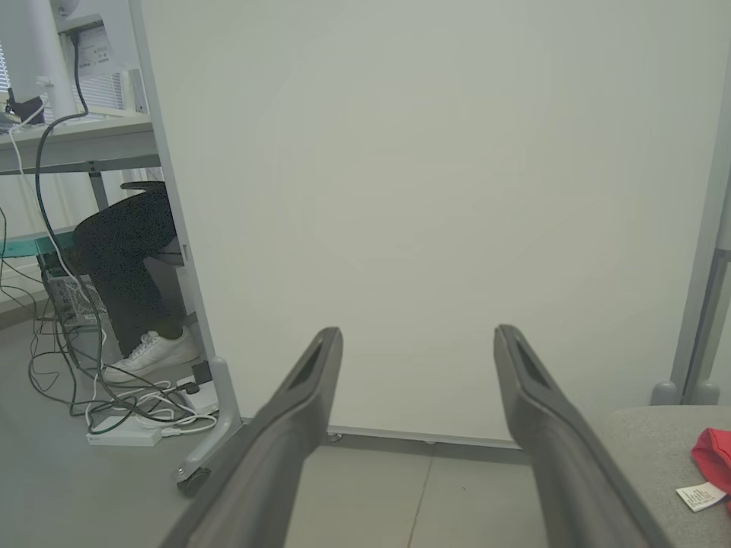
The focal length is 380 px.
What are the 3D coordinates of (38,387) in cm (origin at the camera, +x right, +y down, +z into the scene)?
(-115.5, 40.3, 140.5)

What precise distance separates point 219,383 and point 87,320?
770 mm

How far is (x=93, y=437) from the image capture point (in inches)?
41.11

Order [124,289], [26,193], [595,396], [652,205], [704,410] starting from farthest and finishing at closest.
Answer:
[26,193]
[124,289]
[595,396]
[652,205]
[704,410]

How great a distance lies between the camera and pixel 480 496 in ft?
2.346

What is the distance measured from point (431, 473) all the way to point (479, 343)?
328 millimetres

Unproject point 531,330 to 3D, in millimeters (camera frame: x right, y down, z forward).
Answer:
(316, 108, 676)

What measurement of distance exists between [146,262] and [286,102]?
1059 millimetres

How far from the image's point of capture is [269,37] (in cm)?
68.7

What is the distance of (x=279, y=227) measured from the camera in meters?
0.776

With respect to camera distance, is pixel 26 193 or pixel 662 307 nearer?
pixel 662 307

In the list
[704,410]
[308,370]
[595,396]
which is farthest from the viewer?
[595,396]

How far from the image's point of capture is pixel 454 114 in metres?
0.627

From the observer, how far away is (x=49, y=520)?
0.793 meters

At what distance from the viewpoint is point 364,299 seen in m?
0.764

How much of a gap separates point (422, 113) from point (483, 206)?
0.612 feet

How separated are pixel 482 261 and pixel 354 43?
0.423 m

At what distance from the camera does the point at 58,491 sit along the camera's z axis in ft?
2.878

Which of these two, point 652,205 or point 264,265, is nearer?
point 652,205

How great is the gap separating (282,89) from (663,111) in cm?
62.5

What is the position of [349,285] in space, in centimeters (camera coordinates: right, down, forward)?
(-3.2, 2.5, 76.5)

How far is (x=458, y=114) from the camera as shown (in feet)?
2.052

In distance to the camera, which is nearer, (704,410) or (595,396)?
(704,410)
